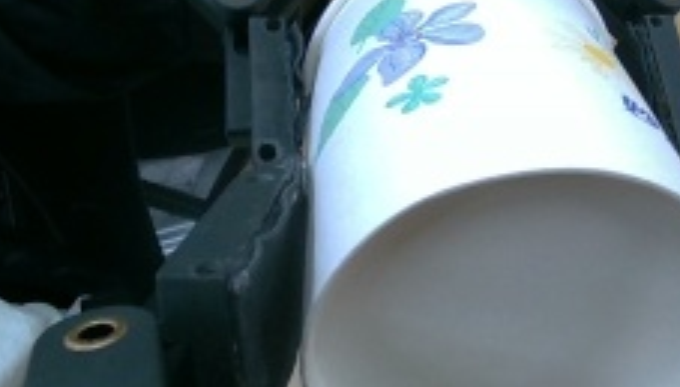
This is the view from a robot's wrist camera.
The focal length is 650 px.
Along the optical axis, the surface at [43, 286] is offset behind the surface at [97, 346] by 32 centimetres.
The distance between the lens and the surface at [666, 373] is 8 centimetres.
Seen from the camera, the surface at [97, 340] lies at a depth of 7 centimetres.
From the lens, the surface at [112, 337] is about 7 centimetres away.
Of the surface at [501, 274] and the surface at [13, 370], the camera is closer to the surface at [501, 274].
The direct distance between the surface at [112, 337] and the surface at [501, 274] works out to 4 centimetres.
